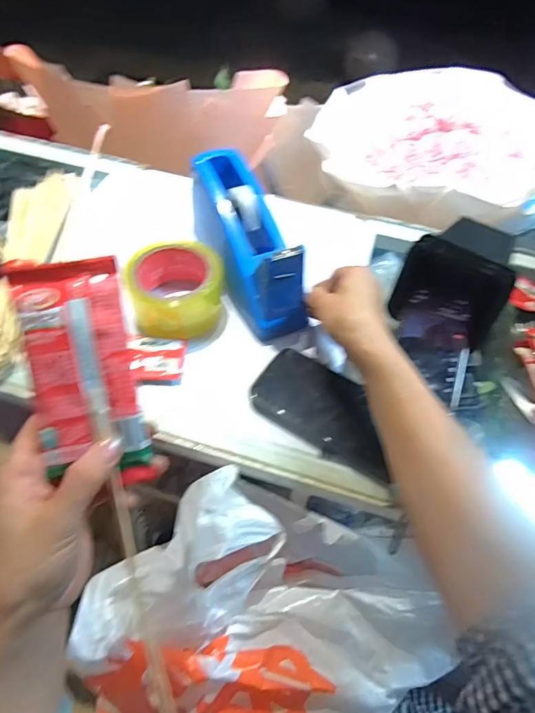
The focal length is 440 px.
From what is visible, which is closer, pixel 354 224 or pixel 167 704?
pixel 167 704

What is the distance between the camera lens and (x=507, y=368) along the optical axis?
20.72 inches

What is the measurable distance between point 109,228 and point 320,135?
46.3 cm

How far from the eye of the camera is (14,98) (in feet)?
4.296

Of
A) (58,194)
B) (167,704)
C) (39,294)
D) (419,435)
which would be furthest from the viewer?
(58,194)

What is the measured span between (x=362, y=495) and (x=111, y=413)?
0.756 feet

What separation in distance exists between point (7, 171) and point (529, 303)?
2.474 ft

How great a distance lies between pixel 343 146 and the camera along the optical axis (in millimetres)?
820

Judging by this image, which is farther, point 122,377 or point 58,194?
point 58,194

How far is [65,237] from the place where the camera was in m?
0.562

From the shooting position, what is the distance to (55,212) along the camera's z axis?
577 millimetres

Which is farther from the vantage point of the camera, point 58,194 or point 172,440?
point 58,194

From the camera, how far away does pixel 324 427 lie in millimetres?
414

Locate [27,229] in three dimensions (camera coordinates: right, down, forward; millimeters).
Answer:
(-294, -156, 544)

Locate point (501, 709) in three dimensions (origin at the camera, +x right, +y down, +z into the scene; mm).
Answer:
(118, 177, 219)

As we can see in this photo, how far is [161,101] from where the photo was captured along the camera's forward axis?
0.781 meters

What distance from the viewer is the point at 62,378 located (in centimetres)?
26.0

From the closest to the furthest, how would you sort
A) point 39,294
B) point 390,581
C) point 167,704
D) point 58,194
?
point 39,294, point 167,704, point 390,581, point 58,194

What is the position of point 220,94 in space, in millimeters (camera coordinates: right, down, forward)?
(-86, -485, 810)

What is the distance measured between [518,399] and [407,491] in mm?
195

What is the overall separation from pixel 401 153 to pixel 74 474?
774 mm

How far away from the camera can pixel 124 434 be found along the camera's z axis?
0.881 ft

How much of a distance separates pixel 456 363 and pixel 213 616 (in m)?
0.334
